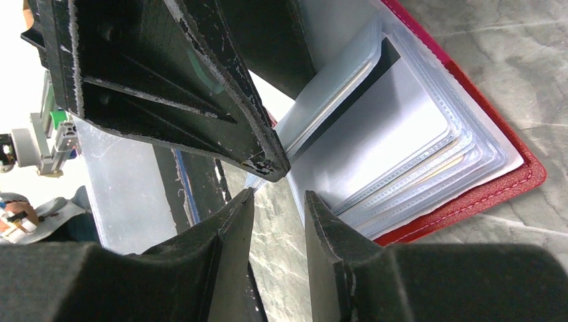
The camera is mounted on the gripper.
The camera is separated from the spot at x=358, y=70 by 4.6 inches.
From the viewpoint of this photo, the spot at x=152, y=96 is 3.8 inches away.
The camera's distance to the spot at x=436, y=74 comes out to 4.4 inches.
Of the pair the spot at x=46, y=46 and the spot at x=532, y=49, the one farther out is the spot at x=532, y=49.
The spot at x=484, y=160 has a depth from the camera of 4.0 inches.
The spot at x=233, y=229 is at a depth of 3.6 inches.
Straight-line distance, the spot at x=436, y=74 to the spot at x=532, y=49: 1.3 inches.
